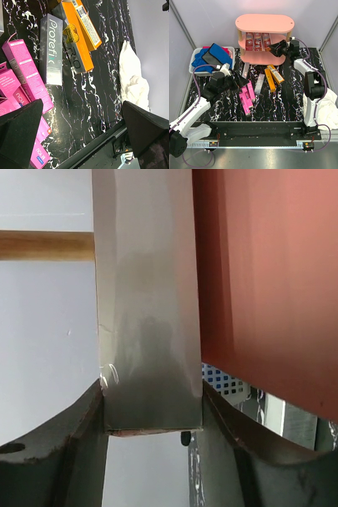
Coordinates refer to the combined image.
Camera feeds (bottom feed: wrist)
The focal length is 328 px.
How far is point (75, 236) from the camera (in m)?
0.33
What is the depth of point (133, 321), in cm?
12.1
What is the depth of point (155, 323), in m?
0.12
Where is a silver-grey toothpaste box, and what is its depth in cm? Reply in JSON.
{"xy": [148, 305], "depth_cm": 12.2}
